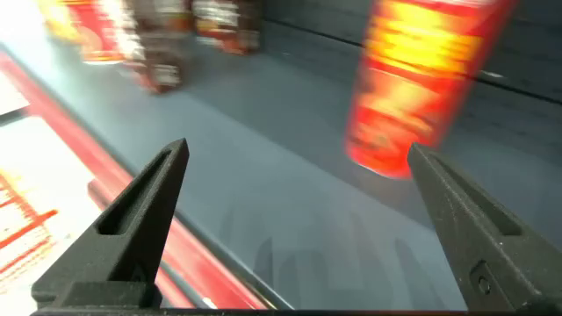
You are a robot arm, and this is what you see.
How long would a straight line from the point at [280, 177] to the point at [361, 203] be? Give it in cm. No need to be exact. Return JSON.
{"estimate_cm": 9}
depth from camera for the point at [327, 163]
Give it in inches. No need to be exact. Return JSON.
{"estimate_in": 13}
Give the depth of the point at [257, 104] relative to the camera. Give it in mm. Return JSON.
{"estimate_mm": 412}
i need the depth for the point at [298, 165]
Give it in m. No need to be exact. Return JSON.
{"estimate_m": 0.33}
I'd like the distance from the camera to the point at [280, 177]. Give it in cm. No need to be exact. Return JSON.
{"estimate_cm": 32}
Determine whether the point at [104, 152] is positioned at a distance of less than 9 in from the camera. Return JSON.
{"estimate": false}
